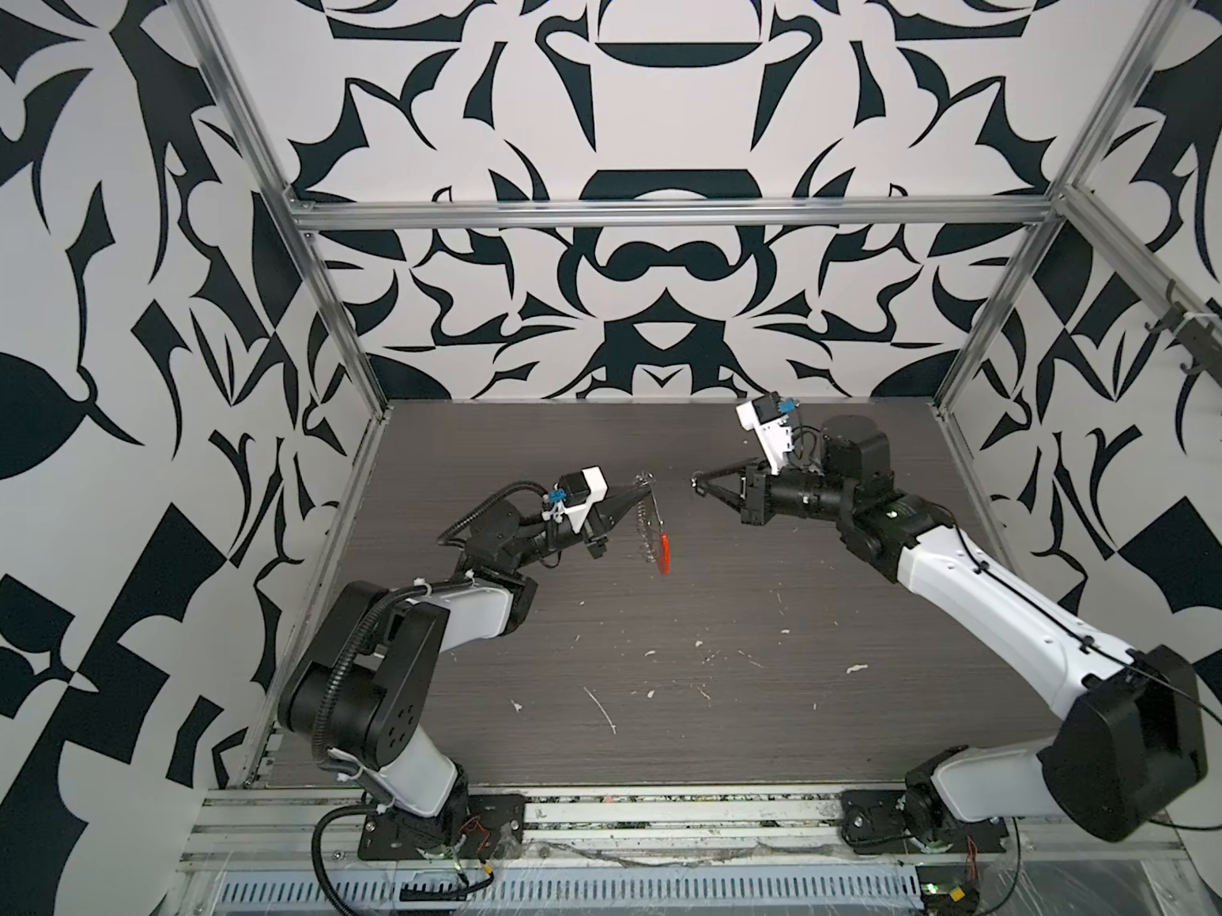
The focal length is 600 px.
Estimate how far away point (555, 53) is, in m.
0.800
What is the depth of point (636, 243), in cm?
102.7
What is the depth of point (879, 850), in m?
0.731
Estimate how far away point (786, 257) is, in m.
1.047
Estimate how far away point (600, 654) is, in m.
0.911
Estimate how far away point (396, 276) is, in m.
1.060
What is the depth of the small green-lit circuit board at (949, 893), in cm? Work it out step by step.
True span: about 6.8 cm
Edges: (919, 893), (979, 893)
Apparent span = 979 - 919 = 60 px
Distance = focal length * true span / apparent span = 600 * 6.8 / 60 = 68.0 cm
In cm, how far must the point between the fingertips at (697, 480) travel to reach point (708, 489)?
2.0
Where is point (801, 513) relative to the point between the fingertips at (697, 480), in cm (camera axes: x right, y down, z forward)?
11.0, 3.5, -7.9
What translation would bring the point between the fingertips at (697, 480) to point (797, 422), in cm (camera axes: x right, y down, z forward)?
10.7, -6.9, -7.8
